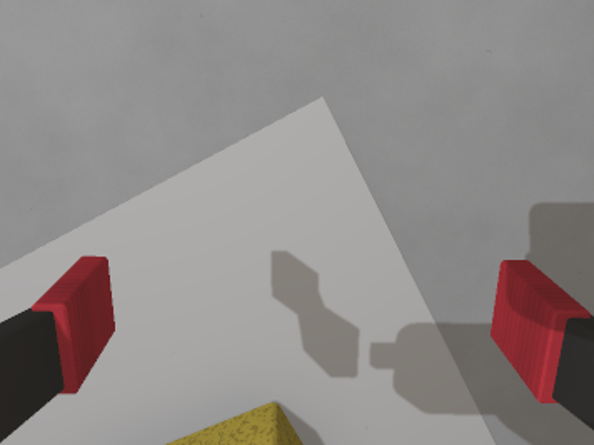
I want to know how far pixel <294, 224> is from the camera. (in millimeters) approximately 225 millimeters
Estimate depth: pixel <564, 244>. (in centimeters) approximately 23.5 centimeters
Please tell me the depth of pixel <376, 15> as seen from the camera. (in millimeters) approximately 195 millimeters
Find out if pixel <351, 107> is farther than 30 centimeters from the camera no
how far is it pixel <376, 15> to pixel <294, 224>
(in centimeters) approximately 9.5 centimeters
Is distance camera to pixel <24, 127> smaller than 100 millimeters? no
